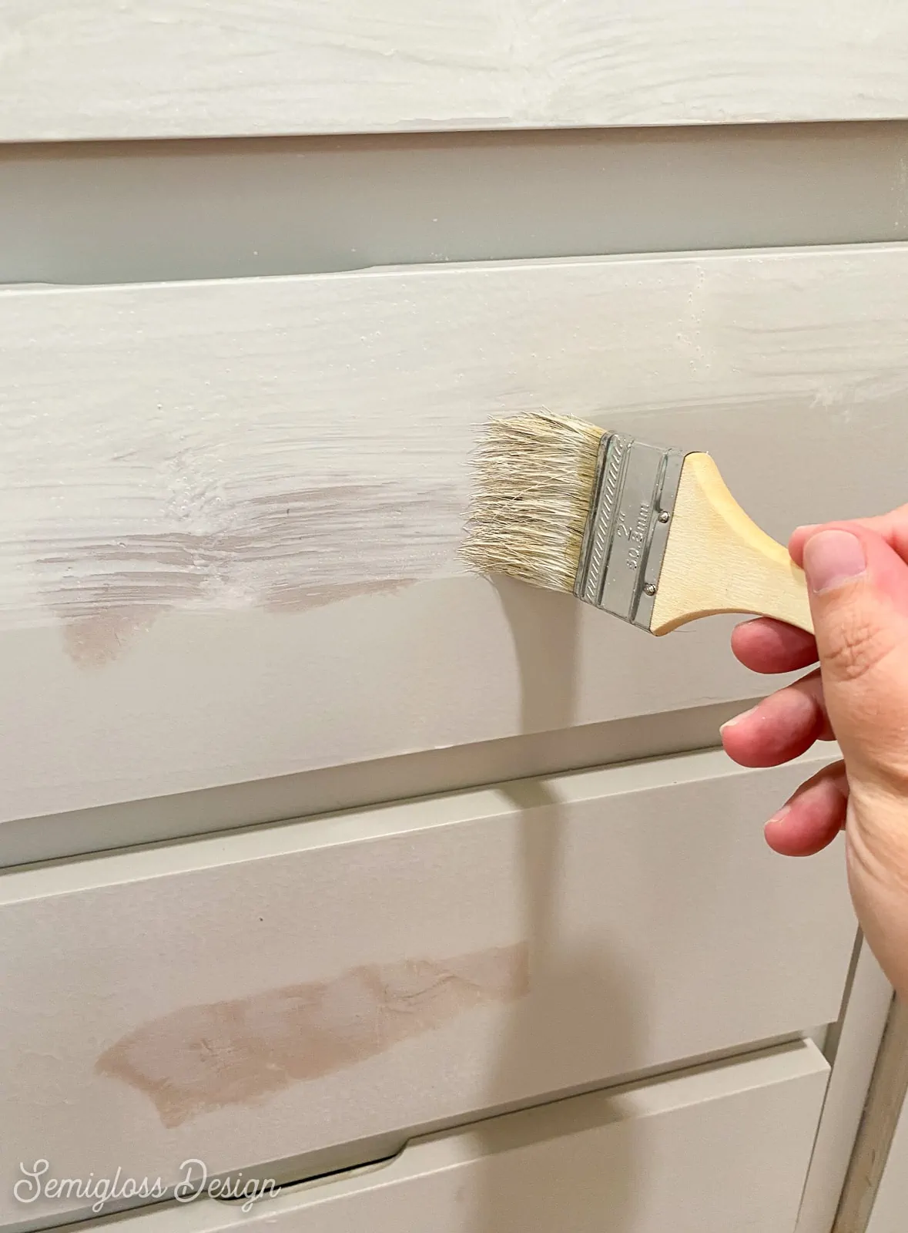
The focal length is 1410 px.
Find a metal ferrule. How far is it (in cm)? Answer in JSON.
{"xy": [628, 527], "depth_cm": 41.4}
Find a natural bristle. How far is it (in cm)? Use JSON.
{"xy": [532, 498], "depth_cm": 43.3}
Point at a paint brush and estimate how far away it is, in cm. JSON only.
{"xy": [622, 525], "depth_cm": 41.6}
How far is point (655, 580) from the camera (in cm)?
40.9
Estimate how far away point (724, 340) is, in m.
0.43
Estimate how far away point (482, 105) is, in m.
0.39
